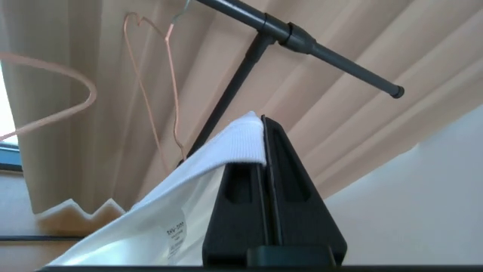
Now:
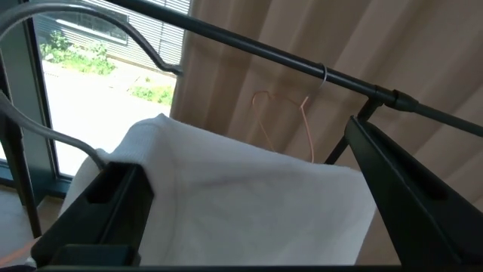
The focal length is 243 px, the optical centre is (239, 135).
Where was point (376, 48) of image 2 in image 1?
out of view
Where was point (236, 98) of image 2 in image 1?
[102, 22]
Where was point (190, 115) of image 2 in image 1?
[36, 44]
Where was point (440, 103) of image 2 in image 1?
[345, 44]
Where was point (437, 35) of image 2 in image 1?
out of view
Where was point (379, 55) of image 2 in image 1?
out of view
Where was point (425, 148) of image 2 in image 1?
[327, 92]
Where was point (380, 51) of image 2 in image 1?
out of view
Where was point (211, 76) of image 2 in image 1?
out of view
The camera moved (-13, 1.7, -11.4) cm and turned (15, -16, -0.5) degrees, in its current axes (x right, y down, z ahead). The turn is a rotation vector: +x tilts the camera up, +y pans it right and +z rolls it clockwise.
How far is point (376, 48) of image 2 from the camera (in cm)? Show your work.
In image 1: out of view, so can't triangulate
Estimated depth ≈ 64.5 cm
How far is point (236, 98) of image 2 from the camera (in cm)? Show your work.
In image 1: (102, 22)
Lens distortion: small
Without the rotation = (102, 22) rotated by (-15, 16, 0.5) degrees = (188, 99)
Parallax in x = 188 - 236 = -48 px
Pixels from centre = 188 - 239 = -51 px
Depth = (focal length · move right - pixels from centre · move ahead) / parallax = (243 · (-13) - (-51) · (-11.4)) / (-48) = (-3159 - 581.4) / (-48) = -3740.4 / (-48) = 77.9 cm
